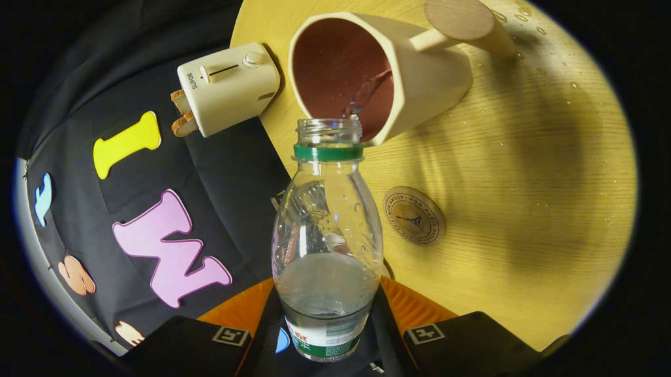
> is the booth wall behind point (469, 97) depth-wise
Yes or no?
This photo doesn't show any booth wall.
> Find a coaster. Give the pixel, then the depth in centimetres.
(414, 216), 25.0 cm
> Looking at this photo, what's the depth of the cream toy toaster?
24.6 cm
> How much is the distance from point (440, 292) to the bottle at pixel (328, 242)?
32.3 cm
> How far do you reckon point (187, 200) is from point (374, 115)?
58.2 cm
> Is point (411, 190) less than 11 cm out from the lens? Yes or no?
No
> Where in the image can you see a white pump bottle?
I can't answer that: there isn't a white pump bottle in the photo.
